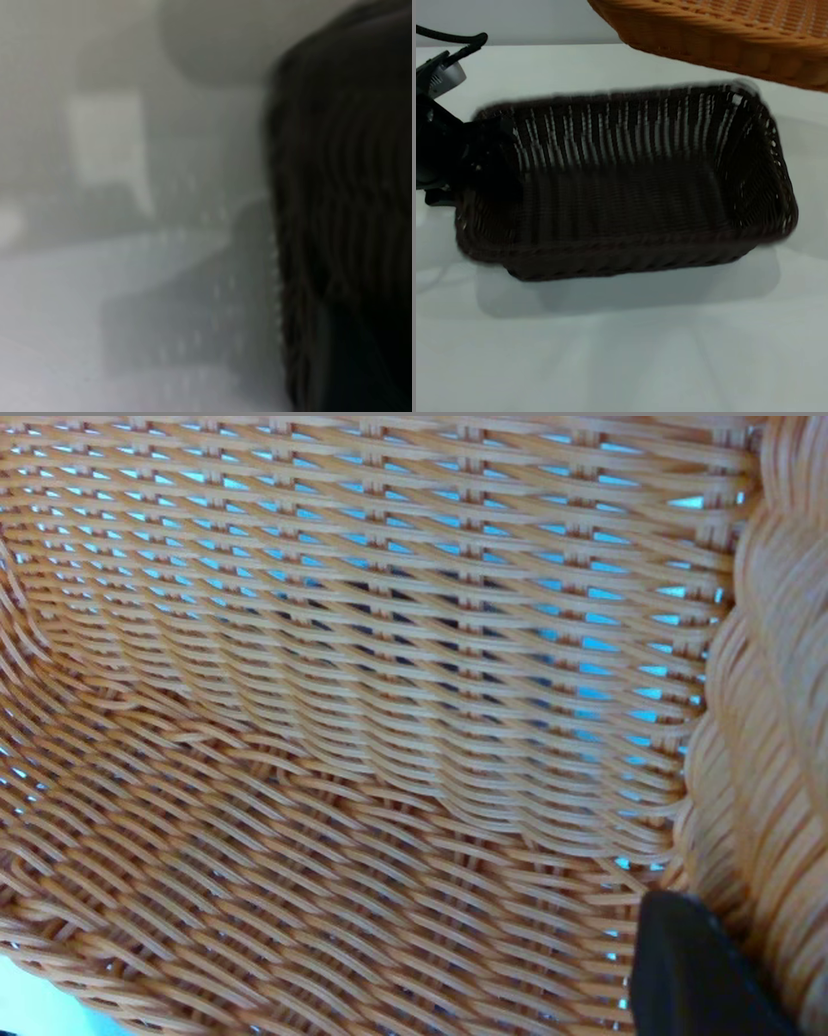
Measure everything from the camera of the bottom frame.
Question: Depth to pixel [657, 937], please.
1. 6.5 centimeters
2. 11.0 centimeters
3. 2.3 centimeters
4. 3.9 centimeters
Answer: 2

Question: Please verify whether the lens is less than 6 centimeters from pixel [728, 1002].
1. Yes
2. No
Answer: 2

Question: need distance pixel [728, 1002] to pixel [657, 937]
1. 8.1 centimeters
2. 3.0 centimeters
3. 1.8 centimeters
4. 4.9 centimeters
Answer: 3

